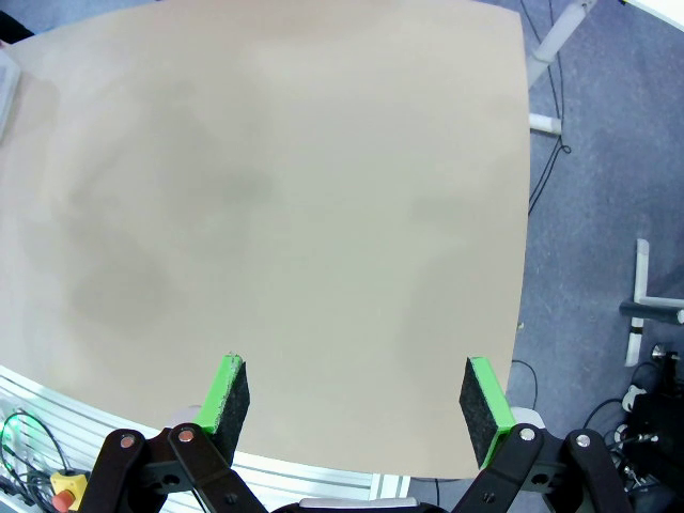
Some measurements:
the spot at pixel [41, 165]/the spot at pixel [670, 340] closer to camera: The spot at pixel [41, 165]
far object the spot at pixel [583, 179] vs the spot at pixel [377, 457]: The spot at pixel [583, 179]
the spot at pixel [633, 81] depth estimate: 121.8 cm
the spot at pixel [389, 167] observed depth: 41.2 cm
